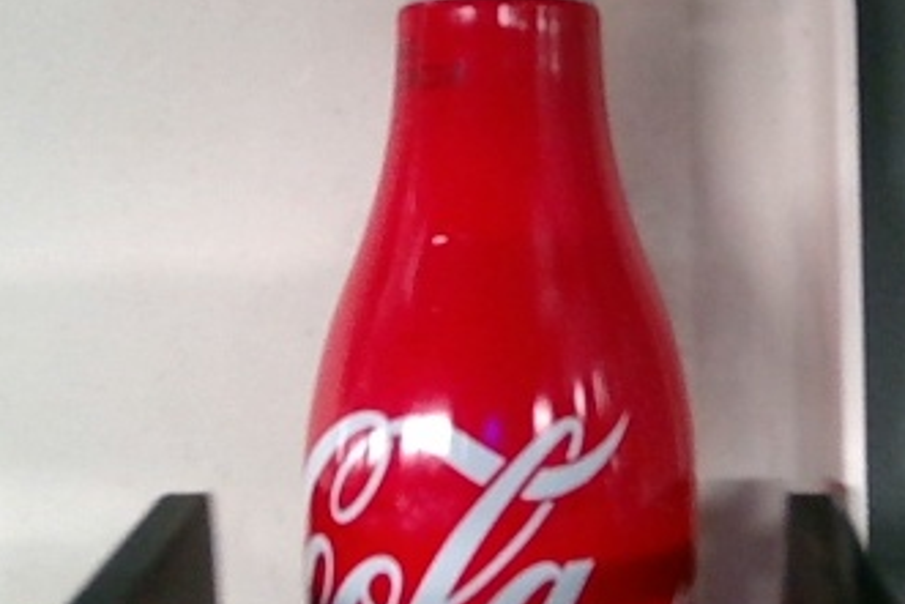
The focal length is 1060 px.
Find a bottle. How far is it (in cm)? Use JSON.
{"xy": [501, 433], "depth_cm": 12.6}
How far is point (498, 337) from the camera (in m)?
0.129
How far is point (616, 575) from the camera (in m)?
0.128
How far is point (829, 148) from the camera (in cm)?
16.6
